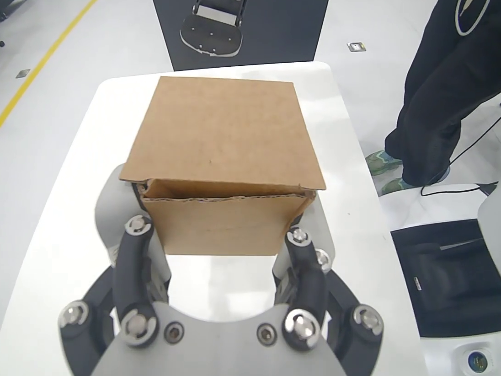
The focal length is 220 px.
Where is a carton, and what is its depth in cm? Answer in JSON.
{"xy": [219, 142], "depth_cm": 10.0}
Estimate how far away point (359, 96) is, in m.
1.41
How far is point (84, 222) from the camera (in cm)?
38.4
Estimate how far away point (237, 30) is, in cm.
21.0
